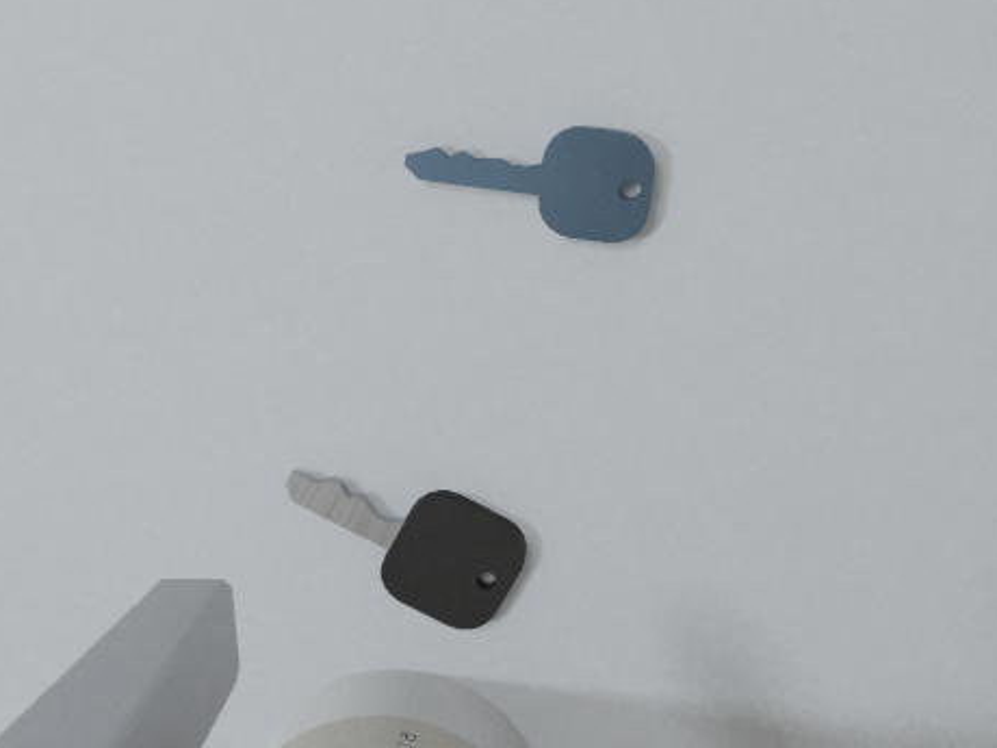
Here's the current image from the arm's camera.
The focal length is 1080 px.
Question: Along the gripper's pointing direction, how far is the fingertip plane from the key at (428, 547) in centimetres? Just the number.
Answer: 11.0

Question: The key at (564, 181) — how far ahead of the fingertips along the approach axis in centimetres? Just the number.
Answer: 11.2

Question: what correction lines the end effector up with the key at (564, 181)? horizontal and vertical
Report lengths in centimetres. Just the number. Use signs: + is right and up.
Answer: (-1.7, 1.8)

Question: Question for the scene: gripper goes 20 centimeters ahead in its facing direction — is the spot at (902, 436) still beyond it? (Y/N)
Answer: N

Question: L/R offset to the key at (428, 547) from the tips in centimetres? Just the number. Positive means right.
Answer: -4.6

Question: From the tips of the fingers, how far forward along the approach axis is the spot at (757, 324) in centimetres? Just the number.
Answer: 11.4

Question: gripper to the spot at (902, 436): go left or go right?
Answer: right

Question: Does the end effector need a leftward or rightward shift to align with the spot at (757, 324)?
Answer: right

